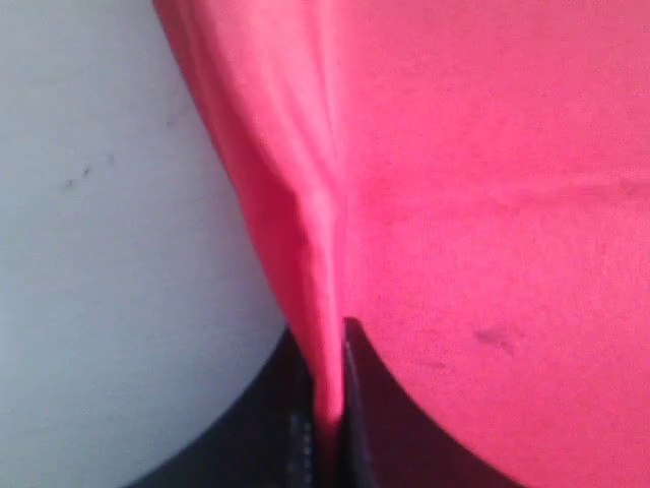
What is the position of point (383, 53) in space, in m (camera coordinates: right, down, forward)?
(0.017, -0.046, 0.137)

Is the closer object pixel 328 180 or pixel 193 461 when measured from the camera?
pixel 193 461

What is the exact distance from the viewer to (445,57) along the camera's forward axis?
139mm

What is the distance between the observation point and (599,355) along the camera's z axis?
0.138 metres

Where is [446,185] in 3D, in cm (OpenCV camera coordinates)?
(3.4, -1.0, 13.7)

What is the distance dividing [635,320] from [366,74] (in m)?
0.101

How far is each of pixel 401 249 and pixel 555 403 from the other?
0.059 m

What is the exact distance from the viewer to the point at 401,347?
0.131 metres

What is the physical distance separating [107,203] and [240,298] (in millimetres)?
40

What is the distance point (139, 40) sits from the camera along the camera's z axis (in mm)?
128

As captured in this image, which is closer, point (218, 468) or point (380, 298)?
point (218, 468)

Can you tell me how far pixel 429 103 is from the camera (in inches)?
5.43

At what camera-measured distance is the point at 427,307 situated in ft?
0.437

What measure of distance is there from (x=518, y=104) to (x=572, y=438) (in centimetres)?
9.2

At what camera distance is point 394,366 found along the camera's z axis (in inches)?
5.15

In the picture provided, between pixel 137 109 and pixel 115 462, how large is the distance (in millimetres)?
85

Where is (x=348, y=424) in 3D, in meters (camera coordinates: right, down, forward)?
(0.004, 0.030, 0.075)

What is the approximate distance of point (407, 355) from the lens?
0.131 m

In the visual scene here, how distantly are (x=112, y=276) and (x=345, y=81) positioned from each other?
0.078m

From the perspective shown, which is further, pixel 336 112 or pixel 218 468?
pixel 336 112

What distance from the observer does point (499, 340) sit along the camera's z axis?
0.135 meters
